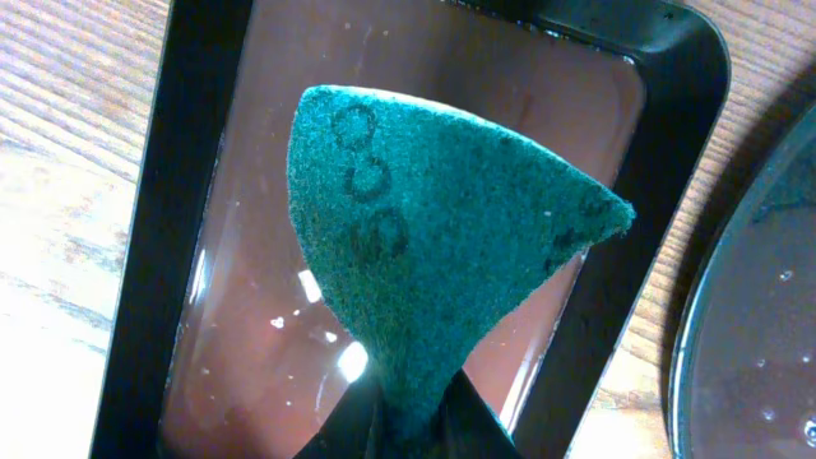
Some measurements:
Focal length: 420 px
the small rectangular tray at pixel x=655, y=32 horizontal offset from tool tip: 91 millimeters to the right
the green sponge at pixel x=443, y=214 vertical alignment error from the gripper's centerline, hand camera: 44 millimeters up
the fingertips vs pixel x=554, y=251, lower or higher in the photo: lower
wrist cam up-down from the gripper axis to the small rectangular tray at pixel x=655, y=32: 71 millimeters up
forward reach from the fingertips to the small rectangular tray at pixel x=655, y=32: 98 millimeters
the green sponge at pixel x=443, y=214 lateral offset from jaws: 6 millimeters to the right
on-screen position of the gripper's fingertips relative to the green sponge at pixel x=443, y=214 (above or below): below
